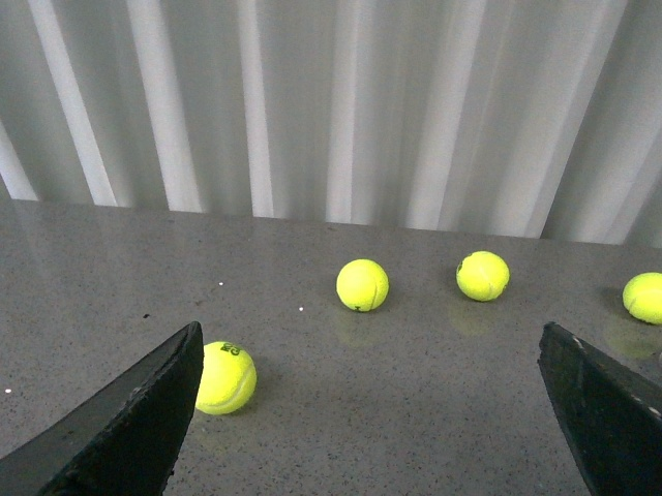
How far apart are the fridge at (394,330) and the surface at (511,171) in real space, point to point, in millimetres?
I can't tell, because I don't see any fridge.
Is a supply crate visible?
No
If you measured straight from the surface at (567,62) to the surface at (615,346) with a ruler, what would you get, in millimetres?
399 mm
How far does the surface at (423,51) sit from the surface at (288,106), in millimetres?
220 mm
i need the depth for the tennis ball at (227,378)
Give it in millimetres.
367 mm
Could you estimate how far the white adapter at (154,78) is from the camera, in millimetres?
This image doesn't seem to have a white adapter in it.
